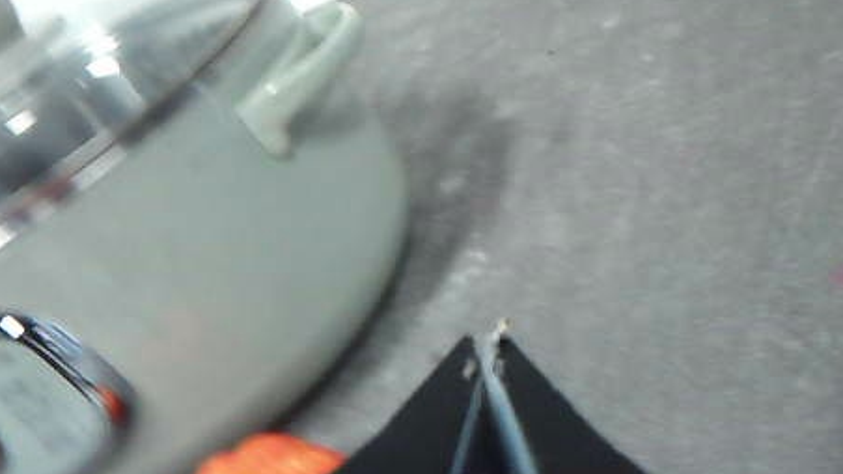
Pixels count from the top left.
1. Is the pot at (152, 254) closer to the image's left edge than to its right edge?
yes
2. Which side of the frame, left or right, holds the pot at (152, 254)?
left
